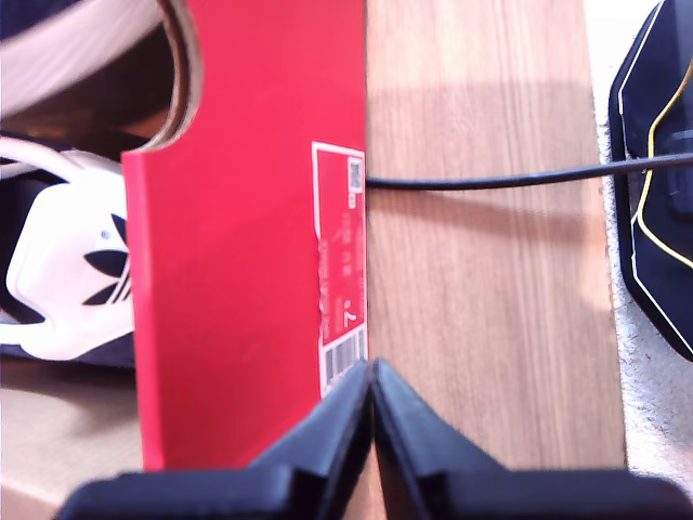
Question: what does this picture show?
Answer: a gripper's view of an open red cardboard box beside a wooden surface, with a black cable running off to a dark object on the right.

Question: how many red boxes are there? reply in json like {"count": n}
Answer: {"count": 1}

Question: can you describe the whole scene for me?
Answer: a red cardboard box with a torn white-edged label sits on the left, and inside it there's something white with a black three-leaf logo against dark material. next to it is a light wood surface with a black cable running across it, and a dark object with yellow and white lines is at the right edge. the dark gripper fingers come in from the bottom.

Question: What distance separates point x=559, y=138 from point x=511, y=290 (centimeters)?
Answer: 5.7 cm

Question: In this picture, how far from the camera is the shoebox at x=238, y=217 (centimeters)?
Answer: 12.3 cm

